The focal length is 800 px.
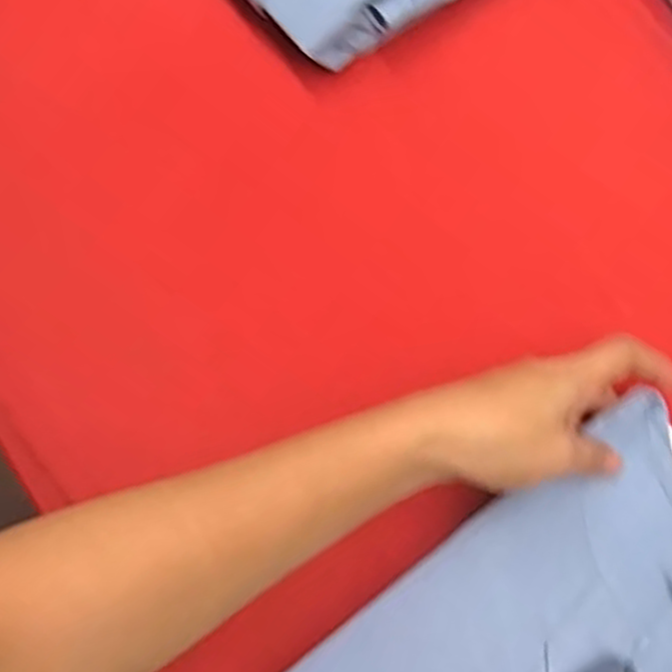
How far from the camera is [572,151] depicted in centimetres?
54.1

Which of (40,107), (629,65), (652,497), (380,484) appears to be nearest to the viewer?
(380,484)

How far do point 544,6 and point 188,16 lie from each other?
25.6 centimetres

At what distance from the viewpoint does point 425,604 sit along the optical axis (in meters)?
0.395

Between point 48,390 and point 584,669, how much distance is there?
457mm

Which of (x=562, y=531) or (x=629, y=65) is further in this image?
(x=629, y=65)

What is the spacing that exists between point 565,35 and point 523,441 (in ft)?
1.012

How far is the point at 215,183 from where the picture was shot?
0.645 m

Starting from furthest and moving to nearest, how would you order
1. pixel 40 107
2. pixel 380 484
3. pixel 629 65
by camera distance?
1. pixel 40 107
2. pixel 629 65
3. pixel 380 484

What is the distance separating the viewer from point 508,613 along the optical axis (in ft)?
1.282

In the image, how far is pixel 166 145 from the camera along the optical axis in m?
0.631

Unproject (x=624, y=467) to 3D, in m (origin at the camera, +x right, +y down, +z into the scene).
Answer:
(0.151, 0.069, 0.404)

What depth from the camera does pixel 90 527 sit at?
327 mm

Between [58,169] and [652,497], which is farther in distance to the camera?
[58,169]

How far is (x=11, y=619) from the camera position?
12.00 inches

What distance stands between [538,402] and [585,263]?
23.1cm

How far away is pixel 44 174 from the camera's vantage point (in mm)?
617

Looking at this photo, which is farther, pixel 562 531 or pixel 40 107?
pixel 40 107

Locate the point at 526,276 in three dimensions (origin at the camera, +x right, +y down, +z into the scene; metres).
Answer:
(0.143, -0.045, 0.578)

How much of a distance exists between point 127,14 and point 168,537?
0.415 m

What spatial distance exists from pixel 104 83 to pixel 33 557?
0.399 metres

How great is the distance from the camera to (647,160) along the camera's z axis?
20.68 inches

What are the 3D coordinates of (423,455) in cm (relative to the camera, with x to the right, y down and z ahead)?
(4.0, 5.3, 35.4)
